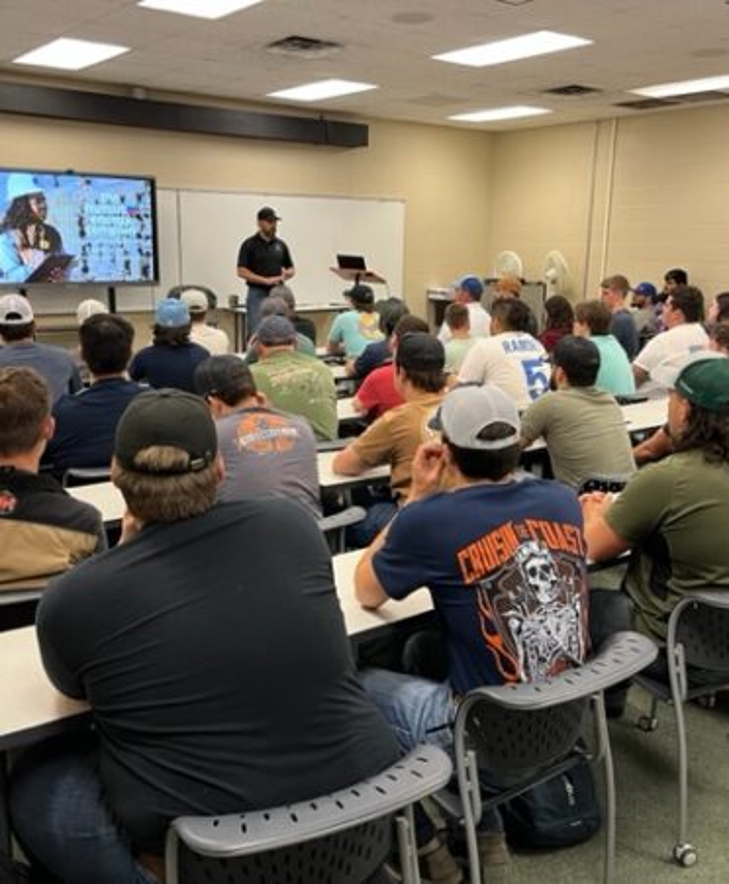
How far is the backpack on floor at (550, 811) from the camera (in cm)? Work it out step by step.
Opposite edges: (507, 841), (596, 788)
Actual size ≈ 26.3 cm
Size in pixels = √((596 - 507)² + (841 - 788)²) = 104 px
Focal length ≈ 850 px
Distance from the camera = focal length · actual size / size in pixels = 850 · 26.3 / 104 = 215.0 cm
